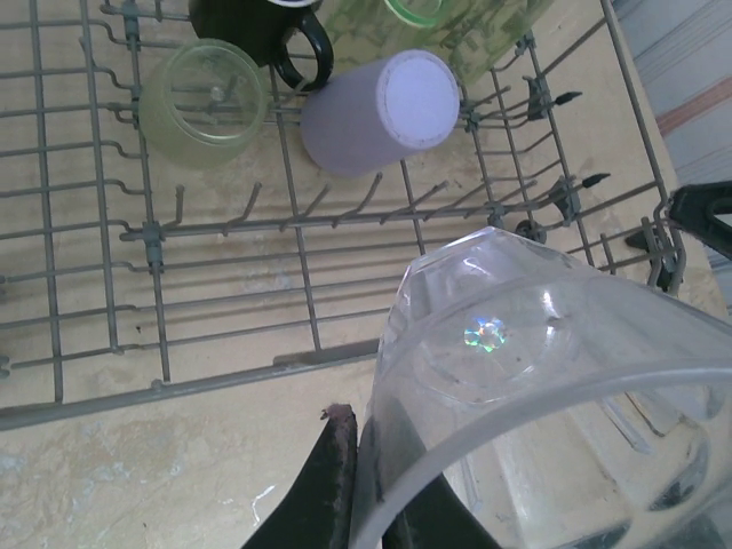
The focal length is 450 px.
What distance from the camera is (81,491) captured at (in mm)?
296

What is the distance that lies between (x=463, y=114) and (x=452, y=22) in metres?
0.088

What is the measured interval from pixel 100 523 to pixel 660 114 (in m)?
0.844

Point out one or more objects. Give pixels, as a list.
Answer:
- clear cup [538,376]

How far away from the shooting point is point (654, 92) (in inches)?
26.72

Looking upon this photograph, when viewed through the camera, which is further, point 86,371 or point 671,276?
point 671,276

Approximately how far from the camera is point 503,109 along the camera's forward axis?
18.56 inches

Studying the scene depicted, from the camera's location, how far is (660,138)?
0.616 m

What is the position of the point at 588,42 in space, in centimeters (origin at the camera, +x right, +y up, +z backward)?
(31.6, 31.8, -61.4)

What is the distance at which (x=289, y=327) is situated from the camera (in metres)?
0.372

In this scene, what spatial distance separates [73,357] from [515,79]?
1.775ft

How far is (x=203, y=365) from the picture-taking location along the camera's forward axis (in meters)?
0.342

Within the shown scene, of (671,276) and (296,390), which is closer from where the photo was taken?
(296,390)

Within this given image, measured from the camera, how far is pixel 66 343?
1.026ft

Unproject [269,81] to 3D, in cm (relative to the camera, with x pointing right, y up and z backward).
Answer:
(-8.0, 16.6, -38.8)

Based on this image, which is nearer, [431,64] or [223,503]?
[431,64]

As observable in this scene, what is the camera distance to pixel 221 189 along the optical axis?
38.1 cm

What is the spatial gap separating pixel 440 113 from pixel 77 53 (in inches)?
12.01
